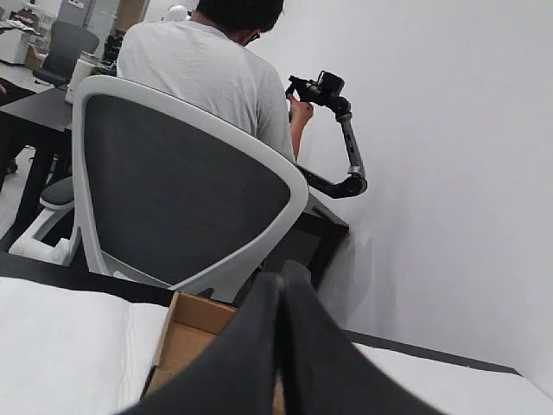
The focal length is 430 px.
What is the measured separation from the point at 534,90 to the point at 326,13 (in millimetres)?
1014

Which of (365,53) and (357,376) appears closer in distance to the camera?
(357,376)

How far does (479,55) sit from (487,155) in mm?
190

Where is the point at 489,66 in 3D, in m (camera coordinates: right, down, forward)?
(0.367, -0.212, 0.745)

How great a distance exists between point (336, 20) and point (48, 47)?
233.6 cm

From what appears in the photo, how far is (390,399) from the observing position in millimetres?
63

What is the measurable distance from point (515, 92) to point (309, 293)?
0.715 m

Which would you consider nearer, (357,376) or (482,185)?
(357,376)

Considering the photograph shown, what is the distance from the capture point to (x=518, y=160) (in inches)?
26.02

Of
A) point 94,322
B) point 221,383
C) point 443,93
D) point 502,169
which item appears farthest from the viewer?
point 443,93

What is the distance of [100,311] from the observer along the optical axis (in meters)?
0.419

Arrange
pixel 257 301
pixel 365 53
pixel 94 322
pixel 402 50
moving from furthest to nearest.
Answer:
pixel 365 53 > pixel 402 50 > pixel 94 322 > pixel 257 301

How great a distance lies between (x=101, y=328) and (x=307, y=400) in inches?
15.18

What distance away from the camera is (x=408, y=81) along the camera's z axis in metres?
0.962

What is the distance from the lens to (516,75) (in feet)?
2.266

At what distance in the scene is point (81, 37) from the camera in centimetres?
286.0

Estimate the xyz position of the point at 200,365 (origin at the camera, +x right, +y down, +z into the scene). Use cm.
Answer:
(-1.3, 3.0, 7.2)

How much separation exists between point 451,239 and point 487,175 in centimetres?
12.2

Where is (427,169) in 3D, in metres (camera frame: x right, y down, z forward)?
(0.296, -0.039, 0.845)

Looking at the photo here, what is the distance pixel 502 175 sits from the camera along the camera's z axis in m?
0.680

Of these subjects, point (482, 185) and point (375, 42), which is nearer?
point (482, 185)

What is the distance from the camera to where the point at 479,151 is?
73.0cm

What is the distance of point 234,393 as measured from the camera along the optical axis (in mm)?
63
